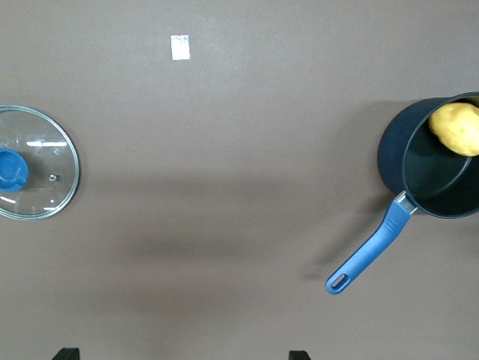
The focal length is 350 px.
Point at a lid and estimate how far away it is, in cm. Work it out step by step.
Pixel: (20, 175)
Edges: (19, 106), (19, 219)
Size in pixels = 219 - 106 = 113 px
Actual size ≈ 16.9 cm
Depth = focal length × actual size / size in pixels = 350 × 16.9 / 113 = 52.3 cm
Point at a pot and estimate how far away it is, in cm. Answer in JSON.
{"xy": [423, 169], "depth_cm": 55.6}
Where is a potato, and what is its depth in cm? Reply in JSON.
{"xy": [461, 128], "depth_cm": 48.0}
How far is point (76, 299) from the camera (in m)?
0.60
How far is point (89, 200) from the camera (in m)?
0.55
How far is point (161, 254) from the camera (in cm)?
58.1
